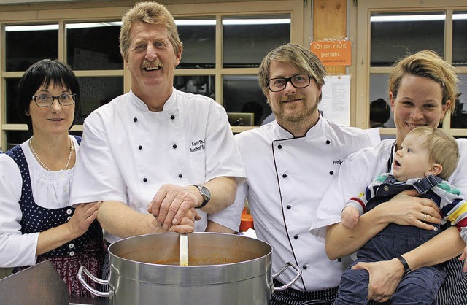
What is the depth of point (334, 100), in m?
3.17
